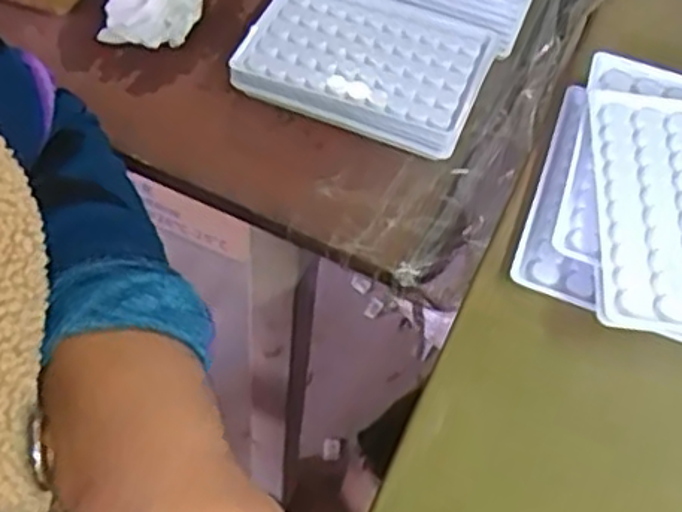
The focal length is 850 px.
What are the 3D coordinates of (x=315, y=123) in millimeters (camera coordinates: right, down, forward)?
(-14, -75, 475)

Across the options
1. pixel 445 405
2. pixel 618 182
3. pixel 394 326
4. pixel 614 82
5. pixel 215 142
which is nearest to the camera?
pixel 445 405

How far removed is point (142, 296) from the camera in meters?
0.309

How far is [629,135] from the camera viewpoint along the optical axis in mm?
392

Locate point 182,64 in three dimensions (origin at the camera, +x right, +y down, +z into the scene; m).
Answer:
(-0.091, -0.110, 0.486)

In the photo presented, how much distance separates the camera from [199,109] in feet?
1.546

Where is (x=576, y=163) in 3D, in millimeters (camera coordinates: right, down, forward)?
(110, -43, 390)

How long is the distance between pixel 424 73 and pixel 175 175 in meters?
0.146

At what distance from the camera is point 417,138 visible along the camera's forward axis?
17.41 inches

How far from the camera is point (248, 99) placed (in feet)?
1.569

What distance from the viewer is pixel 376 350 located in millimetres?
1211

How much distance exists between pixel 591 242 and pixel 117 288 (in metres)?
0.195

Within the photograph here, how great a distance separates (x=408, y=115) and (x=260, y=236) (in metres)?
0.173

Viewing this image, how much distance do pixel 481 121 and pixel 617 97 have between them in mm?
95

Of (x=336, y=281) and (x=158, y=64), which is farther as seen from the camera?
(x=336, y=281)

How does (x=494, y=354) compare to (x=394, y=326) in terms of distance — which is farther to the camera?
(x=394, y=326)

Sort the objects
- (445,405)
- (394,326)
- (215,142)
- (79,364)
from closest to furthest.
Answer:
(79,364)
(445,405)
(215,142)
(394,326)

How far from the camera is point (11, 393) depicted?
25.8cm

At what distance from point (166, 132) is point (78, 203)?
0.124m

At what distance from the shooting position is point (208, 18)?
0.510m

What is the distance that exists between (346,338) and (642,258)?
34.58 inches

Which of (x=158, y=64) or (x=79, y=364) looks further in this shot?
(x=158, y=64)

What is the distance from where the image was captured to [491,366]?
349 mm
